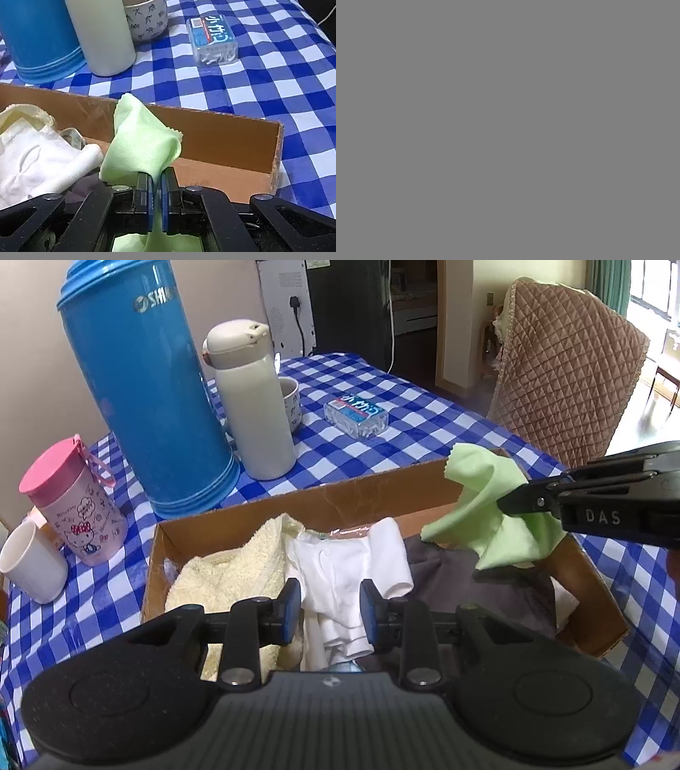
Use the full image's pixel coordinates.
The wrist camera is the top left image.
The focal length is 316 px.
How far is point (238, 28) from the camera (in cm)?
43.6
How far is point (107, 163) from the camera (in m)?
0.141
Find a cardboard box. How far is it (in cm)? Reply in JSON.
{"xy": [223, 140], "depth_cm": 24.5}
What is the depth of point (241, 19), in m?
0.463
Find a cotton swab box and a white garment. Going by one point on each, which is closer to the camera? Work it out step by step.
Cotton swab box: pixel (213, 39), depth ≈ 37.8 cm
White garment: pixel (29, 161), depth ≈ 25.1 cm
Comparison: 25.1 < 37.8
Closer to the camera: white garment
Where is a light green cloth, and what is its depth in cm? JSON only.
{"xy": [143, 144], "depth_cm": 13.8}
